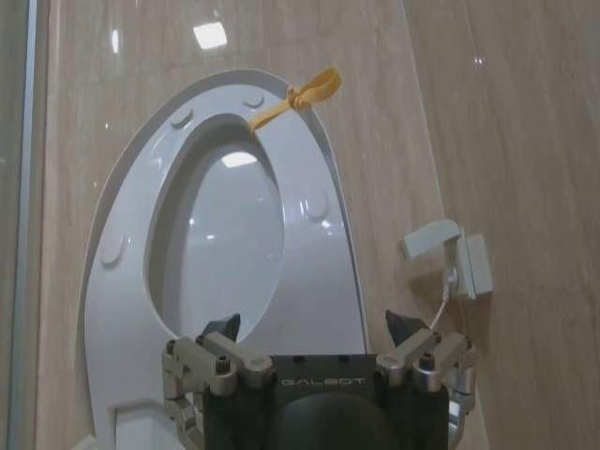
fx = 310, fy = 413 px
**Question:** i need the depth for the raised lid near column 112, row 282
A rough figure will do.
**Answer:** 16in

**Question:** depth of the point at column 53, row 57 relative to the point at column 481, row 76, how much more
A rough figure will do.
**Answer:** 13in

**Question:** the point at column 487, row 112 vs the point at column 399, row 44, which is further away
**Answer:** The point at column 399, row 44

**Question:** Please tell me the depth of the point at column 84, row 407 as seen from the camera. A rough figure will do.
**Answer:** 16in

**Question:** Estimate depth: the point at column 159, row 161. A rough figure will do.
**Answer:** 20in

